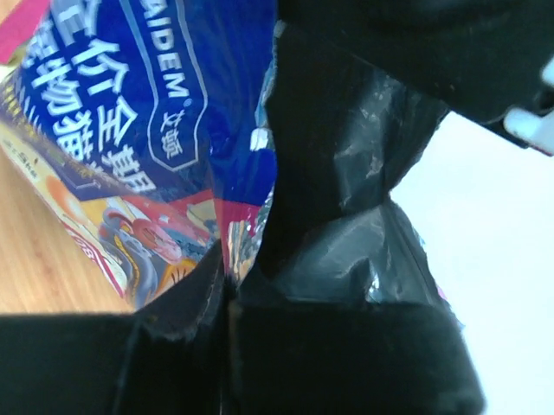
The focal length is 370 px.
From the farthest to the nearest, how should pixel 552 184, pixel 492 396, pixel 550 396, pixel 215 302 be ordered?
pixel 492 396 > pixel 550 396 > pixel 552 184 > pixel 215 302

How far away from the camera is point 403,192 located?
388 millimetres

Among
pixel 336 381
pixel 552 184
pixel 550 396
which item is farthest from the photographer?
pixel 550 396

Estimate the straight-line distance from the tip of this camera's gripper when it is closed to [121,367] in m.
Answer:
0.112

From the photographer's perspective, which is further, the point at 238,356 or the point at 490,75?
the point at 490,75

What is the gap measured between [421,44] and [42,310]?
36.1cm

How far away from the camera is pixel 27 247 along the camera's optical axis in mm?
312

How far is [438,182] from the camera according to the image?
0.364 metres

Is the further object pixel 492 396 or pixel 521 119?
pixel 492 396

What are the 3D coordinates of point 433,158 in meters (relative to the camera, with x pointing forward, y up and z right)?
(0.359, 0.046, 0.146)

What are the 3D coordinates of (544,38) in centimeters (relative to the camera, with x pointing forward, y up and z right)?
(8.3, 3.6, 5.7)

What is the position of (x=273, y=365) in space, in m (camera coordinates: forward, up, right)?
(0.032, -0.013, 0.000)

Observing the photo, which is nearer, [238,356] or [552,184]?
[238,356]

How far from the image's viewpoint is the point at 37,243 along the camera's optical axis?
317 mm

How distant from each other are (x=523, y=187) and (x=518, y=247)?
5.5 centimetres

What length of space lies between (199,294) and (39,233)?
0.302 metres

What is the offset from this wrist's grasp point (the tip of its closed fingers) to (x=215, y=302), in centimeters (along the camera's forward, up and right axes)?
(-6.1, -0.5, 0.3)

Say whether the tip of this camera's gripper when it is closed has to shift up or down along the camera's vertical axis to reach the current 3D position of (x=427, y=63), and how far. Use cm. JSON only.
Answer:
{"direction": "up", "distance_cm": 5.2}

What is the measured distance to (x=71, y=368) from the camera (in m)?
0.030

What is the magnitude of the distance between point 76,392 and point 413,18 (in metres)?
0.095

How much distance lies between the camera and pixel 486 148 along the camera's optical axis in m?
0.329

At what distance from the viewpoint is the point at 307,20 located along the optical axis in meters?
0.103

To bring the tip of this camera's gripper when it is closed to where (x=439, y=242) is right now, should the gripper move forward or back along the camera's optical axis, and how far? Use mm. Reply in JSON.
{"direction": "forward", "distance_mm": 232}

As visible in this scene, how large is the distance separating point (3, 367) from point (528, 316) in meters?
0.413

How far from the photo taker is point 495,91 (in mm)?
89

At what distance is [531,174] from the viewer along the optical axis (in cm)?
31.6

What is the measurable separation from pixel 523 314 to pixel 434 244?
3.71 inches
